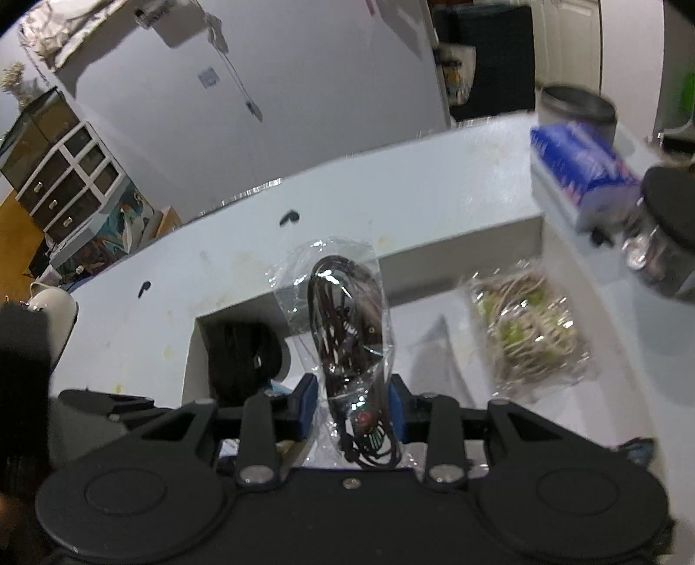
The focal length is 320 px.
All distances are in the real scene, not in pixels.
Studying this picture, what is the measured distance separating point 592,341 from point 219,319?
12.12 inches

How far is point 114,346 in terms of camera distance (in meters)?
0.38

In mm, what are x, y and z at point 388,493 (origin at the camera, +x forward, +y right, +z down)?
(51, 6, 35)

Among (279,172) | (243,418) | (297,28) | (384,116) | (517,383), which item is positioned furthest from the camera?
(279,172)

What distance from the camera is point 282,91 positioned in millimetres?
826

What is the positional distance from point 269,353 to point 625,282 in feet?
1.07

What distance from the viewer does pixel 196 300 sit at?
0.36 meters

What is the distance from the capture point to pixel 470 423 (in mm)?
84

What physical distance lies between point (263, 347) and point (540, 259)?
0.25m

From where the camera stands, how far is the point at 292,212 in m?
0.39

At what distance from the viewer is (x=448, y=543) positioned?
0.125ft

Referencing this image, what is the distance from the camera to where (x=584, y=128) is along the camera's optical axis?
0.24 meters

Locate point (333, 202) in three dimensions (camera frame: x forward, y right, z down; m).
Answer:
(0.379, -0.025, -0.121)

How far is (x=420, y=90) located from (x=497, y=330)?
977mm

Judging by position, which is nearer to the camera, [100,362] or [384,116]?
[100,362]

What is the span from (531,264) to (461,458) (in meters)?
0.24

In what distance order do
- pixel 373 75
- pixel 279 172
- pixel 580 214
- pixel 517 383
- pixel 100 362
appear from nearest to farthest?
pixel 517 383 < pixel 580 214 < pixel 100 362 < pixel 373 75 < pixel 279 172

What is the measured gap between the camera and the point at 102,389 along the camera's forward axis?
1.117 ft

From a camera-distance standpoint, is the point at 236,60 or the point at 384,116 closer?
the point at 236,60

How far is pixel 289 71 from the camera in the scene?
774mm

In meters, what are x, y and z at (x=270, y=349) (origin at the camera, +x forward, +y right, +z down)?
(0.269, -0.071, 0.040)

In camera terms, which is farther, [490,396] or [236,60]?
[236,60]

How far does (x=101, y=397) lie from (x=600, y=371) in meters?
0.36
